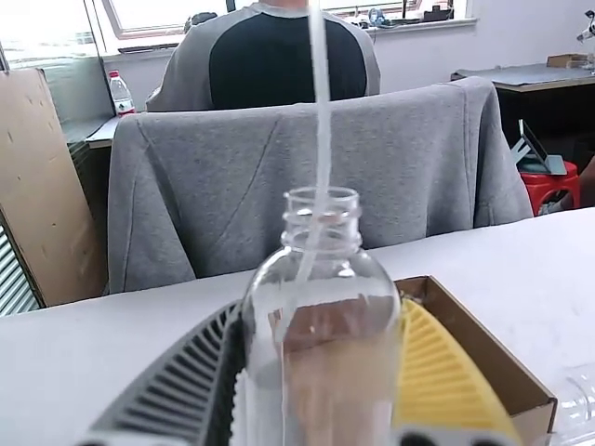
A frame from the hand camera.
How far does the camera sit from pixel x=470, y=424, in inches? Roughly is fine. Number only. 3
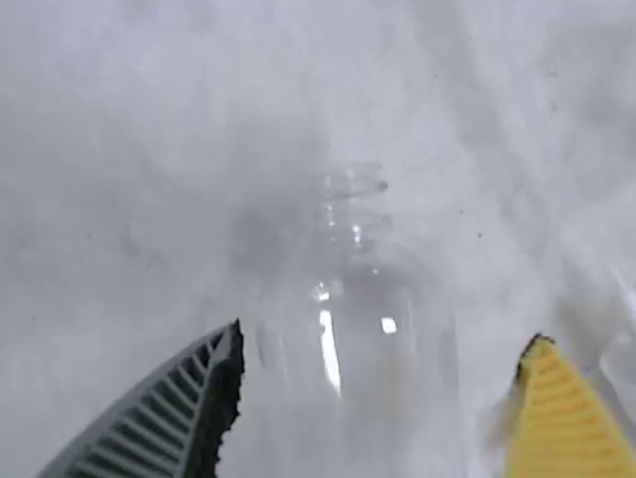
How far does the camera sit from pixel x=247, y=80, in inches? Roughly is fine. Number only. 5
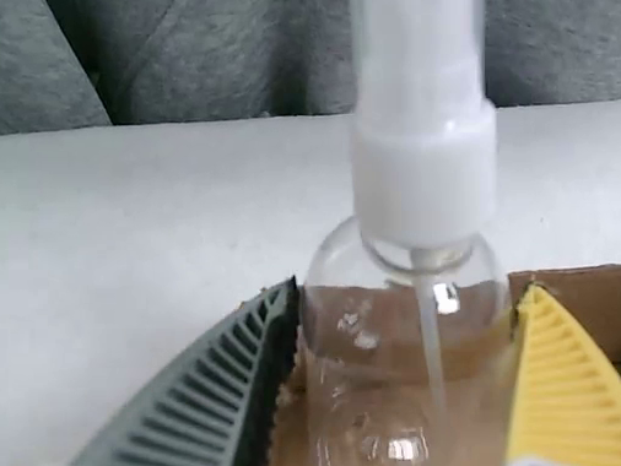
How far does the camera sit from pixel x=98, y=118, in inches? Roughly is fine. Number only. 13
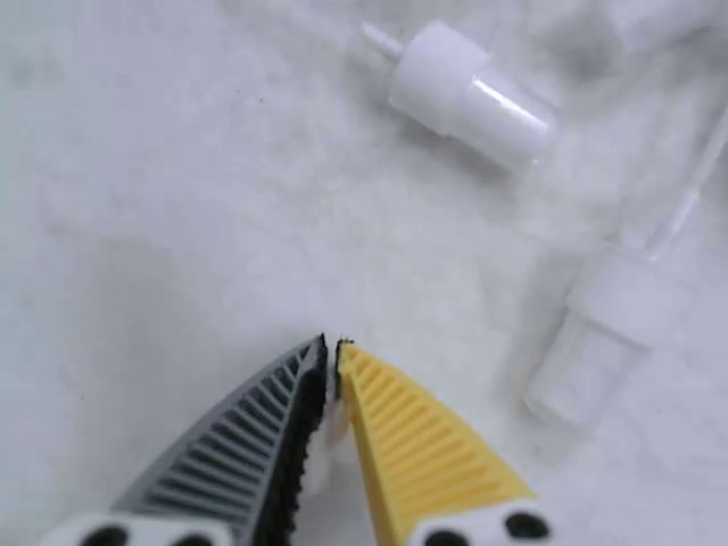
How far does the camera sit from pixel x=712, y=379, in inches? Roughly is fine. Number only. 5
